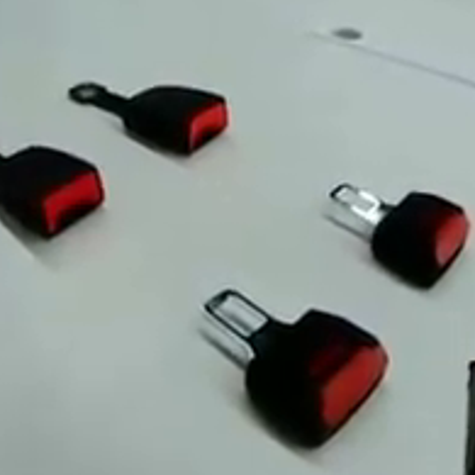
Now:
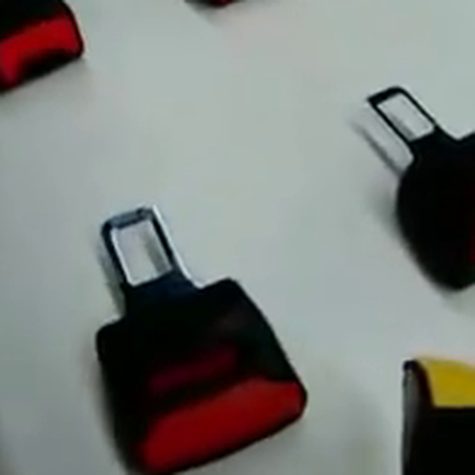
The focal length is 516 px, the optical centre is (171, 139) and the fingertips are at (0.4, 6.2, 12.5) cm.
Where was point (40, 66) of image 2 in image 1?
[74, 215]
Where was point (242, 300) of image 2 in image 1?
[329, 317]
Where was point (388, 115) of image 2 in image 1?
[345, 202]
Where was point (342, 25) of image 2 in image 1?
[280, 153]
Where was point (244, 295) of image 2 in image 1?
[329, 315]
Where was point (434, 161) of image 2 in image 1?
[388, 220]
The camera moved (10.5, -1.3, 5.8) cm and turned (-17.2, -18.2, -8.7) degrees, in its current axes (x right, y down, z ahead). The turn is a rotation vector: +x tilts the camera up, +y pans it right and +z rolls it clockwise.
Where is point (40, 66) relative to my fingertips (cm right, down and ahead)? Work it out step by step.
Match in image 1: (74, 215)
Lens distortion: small
Corrected for the turn = (74, 215) rotated by (17.2, 18.2, 8.7) degrees = (242, 55)
Shift in x = 242 − 40 = 202 px
Pixels from centre = 242 − 171 = 71 px
Depth = (focal length × move right − pixels from centre × move ahead) / shift = (516 × 10.5 − 71 × 5.8) / 202 = (5418 − 411.8) / 202 = 5006.2 / 202 = 24.8 cm
Right of the camera ≈ -6.5 cm
Down from the camera ≈ -3.6 cm
From the fingertips = (right, down, depth) − fingertips = (-6.5, -3.6, 24.8) − (0.4, 6.2, 12.5) = (-6.9, -9.8, 12.3) cm
Between the fingers? no
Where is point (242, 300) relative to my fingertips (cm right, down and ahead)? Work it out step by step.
Match in image 1: (329, 317)
Lens distortion: significant, but it mostly cancels in the depth
Corrected for the turn = (329, 317) rotated by (17.2, 18.2, 8.7) degrees = (495, 205)
Shift in x = 495 − 242 = 253 px
Pixels from centre = 495 − 171 = 324 px
Depth = (focal length × move right − pixels from centre × move ahead) / shift = (516 × 10.5 − 324 × 5.8) / 253 = (5418 − 1879.2) / 253 = 3538.8 / 253 = 14.0 cm
Right of the camera ≈ 2.0 cm
Down from the camera ≈ 4.6 cm
From the fingertips = (right, down, depth) − fingertips = (2.0, 4.6, 14.0) − (0.4, 6.2, 12.5) = (1.6, -1.6, 1.5) cm
Between the fingers? maybe
